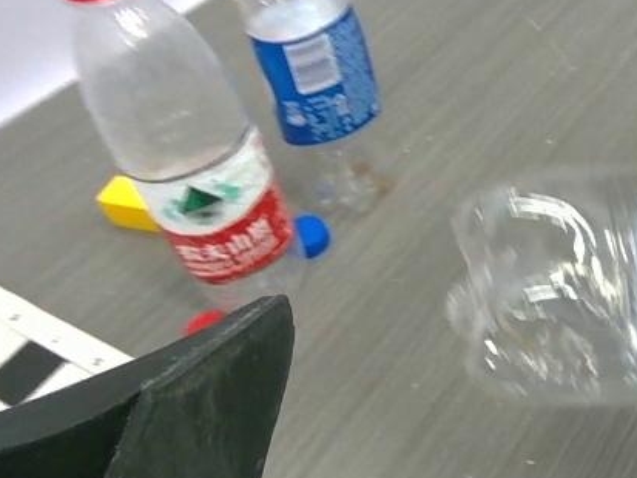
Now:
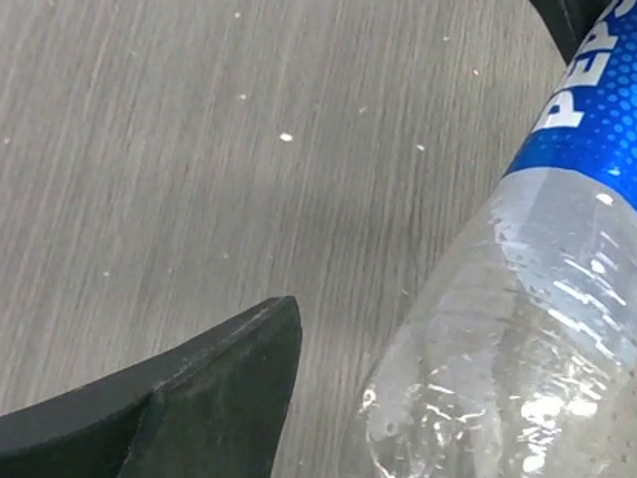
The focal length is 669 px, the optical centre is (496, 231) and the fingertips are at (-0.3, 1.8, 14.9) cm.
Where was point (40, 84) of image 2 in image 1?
[428, 252]
